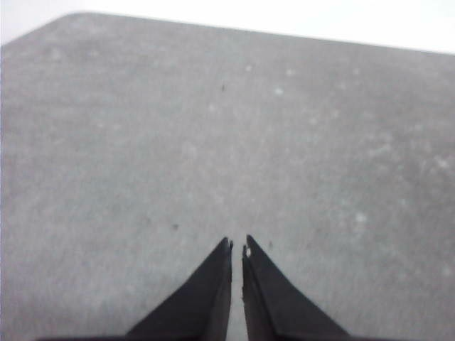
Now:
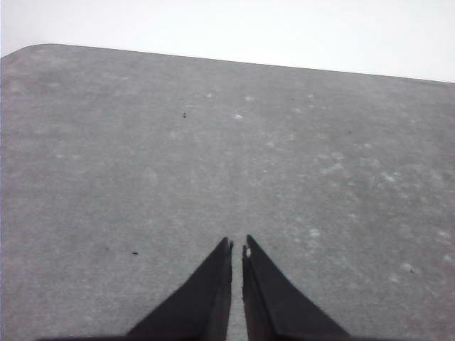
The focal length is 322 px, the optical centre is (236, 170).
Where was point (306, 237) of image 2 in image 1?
[352, 221]
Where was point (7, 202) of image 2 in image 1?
[51, 169]
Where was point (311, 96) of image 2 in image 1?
[356, 72]
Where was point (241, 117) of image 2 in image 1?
[281, 92]
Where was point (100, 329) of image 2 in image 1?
[143, 300]
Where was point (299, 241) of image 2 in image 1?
[344, 225]
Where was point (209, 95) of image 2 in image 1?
[248, 68]
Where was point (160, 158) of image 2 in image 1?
[199, 132]
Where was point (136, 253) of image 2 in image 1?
[177, 227]
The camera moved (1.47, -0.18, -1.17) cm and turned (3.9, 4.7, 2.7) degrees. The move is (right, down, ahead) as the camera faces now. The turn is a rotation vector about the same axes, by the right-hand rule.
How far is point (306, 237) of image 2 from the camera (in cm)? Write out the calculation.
In image 1: (352, 221)
Lens distortion: small
Without the rotation = (352, 221) rotated by (-3.9, -4.7, -2.7) degrees = (327, 237)
Parallax in x = 327 − 306 = 21 px
Pixels from centre = 327 − 236 = 91 px
Depth = (focal length × move right − pixels from centre × move ahead) / parallax = (322 × 1.47 − 91 × (-1.17)) / 21 = (473.34 − (-106.47)) / 21 = 579.81 / 21 = 27.6 cm
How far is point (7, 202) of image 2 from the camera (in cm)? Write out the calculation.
In image 1: (51, 169)
Lens distortion: small
Without the rotation = (51, 169) rotated by (-3.9, -4.7, -2.7) degrees = (14, 201)
Parallax in x = 14 − 7 = 7 px, too small to triangulate
Estimated depth ≈ 28.3 cm
